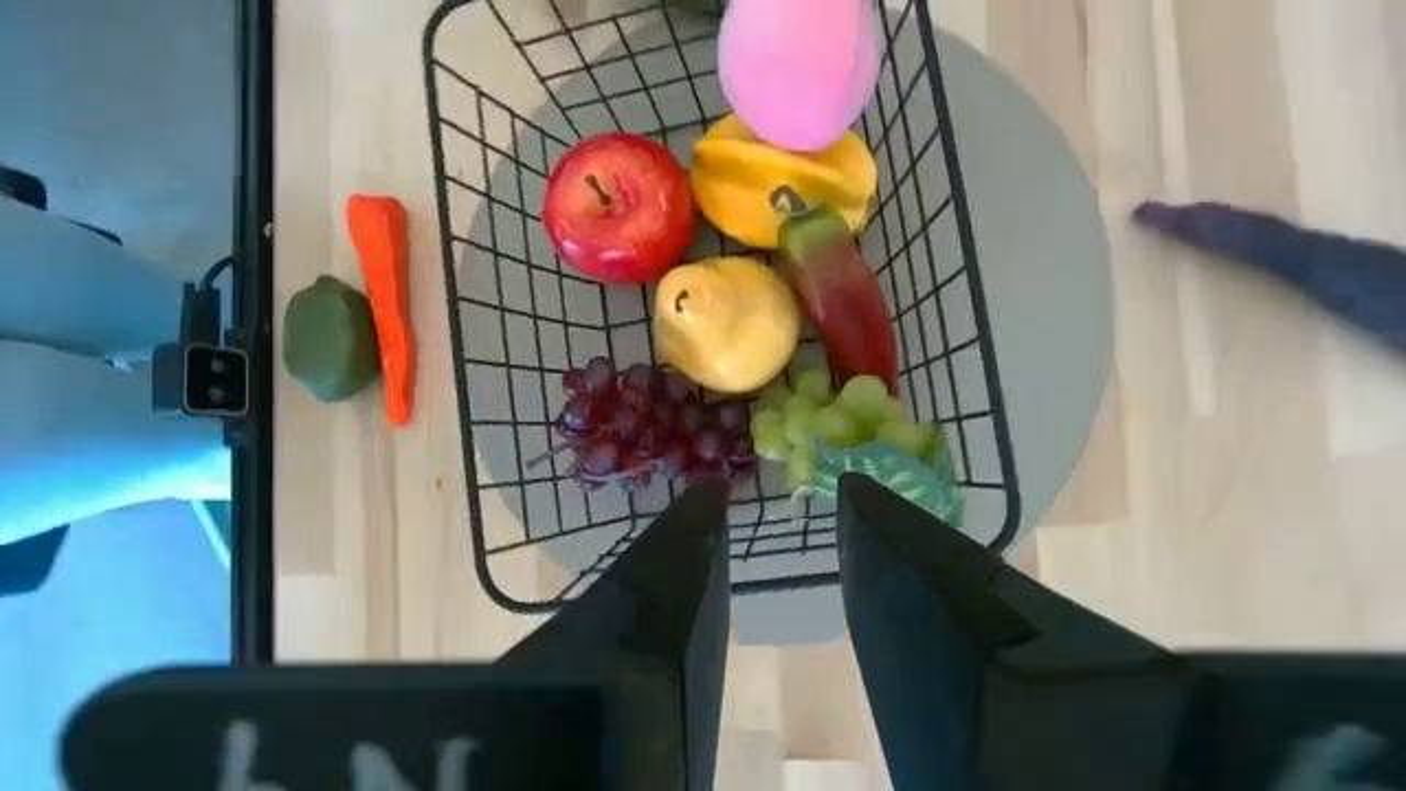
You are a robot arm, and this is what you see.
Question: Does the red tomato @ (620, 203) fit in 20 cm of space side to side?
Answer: yes

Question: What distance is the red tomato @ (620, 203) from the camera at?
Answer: ~35.8 cm

